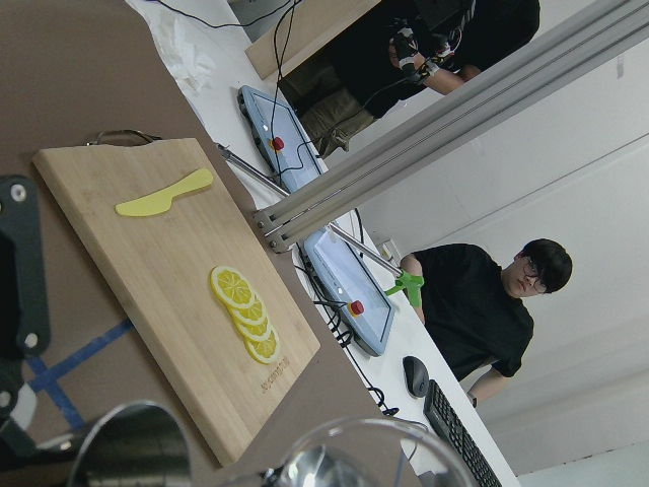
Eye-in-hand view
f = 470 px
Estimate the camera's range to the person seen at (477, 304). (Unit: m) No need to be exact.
The camera is 1.81m from the person seen at (477, 304).
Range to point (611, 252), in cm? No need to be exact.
236cm or so.
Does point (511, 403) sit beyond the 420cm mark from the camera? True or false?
false
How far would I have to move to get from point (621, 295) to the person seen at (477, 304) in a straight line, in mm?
They're about 1115mm apart.
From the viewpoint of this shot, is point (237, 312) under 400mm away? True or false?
false
